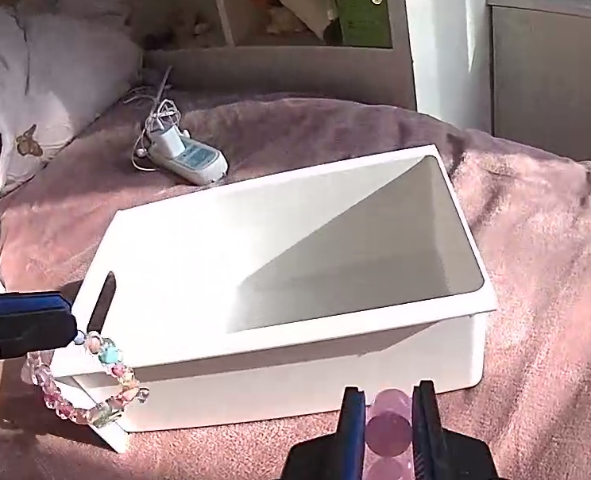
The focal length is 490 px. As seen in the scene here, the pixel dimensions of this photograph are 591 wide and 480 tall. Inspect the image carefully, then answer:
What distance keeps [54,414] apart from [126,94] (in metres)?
0.780

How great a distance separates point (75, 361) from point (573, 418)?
330 mm

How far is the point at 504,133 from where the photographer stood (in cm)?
100.8

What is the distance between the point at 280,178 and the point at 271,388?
6.87 inches

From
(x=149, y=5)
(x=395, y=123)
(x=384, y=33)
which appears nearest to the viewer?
(x=395, y=123)

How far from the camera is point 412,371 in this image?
11.74 inches

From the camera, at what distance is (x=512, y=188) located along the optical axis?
0.462 m

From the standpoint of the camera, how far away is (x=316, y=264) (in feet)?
1.469

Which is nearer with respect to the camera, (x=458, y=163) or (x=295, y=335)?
(x=295, y=335)

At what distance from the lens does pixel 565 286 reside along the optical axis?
0.345 m

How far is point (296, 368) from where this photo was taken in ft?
0.969

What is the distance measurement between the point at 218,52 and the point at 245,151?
35.8cm

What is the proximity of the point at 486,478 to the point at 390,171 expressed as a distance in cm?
33.5

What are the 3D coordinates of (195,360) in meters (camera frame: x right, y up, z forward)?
(-0.059, -0.068, 0.274)

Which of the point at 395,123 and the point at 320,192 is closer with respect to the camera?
the point at 320,192

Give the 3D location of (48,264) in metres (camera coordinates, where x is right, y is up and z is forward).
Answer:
(-0.343, -0.027, 0.610)

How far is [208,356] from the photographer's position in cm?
27.2

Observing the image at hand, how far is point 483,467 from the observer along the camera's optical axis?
3.00 inches

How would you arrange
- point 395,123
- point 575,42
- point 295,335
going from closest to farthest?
point 295,335 → point 395,123 → point 575,42

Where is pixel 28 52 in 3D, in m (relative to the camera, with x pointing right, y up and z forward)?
(-0.560, 0.381, 0.841)

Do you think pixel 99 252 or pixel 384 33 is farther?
pixel 384 33

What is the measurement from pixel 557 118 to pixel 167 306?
0.858 meters

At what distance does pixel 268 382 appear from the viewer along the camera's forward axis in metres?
0.307
